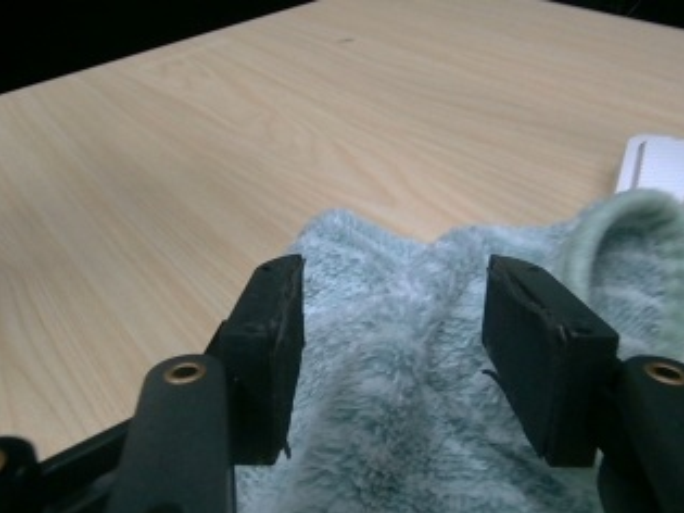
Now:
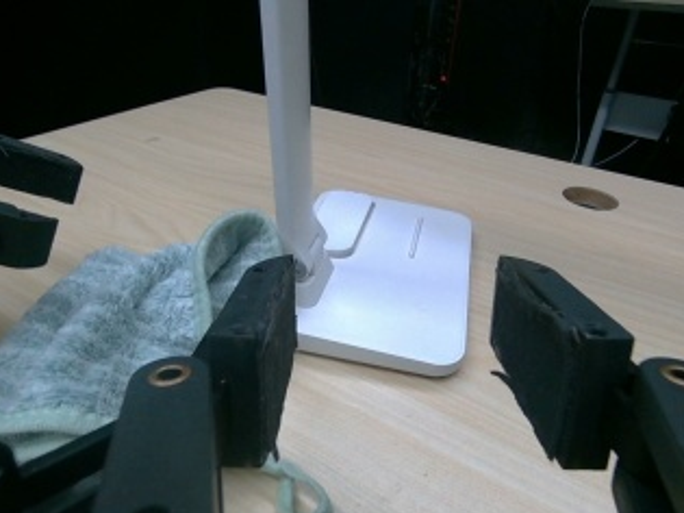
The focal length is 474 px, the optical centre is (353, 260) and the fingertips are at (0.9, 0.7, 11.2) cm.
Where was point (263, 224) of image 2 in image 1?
[672, 224]
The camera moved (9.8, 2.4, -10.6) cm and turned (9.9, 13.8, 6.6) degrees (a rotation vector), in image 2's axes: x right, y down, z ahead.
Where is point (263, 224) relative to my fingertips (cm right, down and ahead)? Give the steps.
Match in image 1: (672, 224)
Lens distortion: small
Corrected for the turn = (672, 224) rotated by (-9.9, -13.8, -6.6) degrees = (525, 280)
Disparity in x = 525 − 263 = 262 px
Pixels from centre = 525 − 353 = 172 px
Depth = (focal length × move right − pixels from centre × move ahead) ÷ disparity = (474 × 9.8 − 172 × (-10.6)) ÷ 262 = (4645.2 − (-1823.2)) ÷ 262 = 6468.4 ÷ 262 = 24.7 cm
Right of the camera = (x − centre x) × depth ÷ focal length = (263 − 353) × 24.7 ÷ 474 = -4.7 cm
Down from the camera = (y − centre y) × depth ÷ focal length = (224 − 260) × 24.7 ÷ 474 = -1.9 cm
Offset = (right, down, depth) − fingertips = (-4.7, -1.9, 24.7) − (0.9, 0.7, 11.2) = (-5.6, -2.6, 13.5) cm
Between the fingers? no
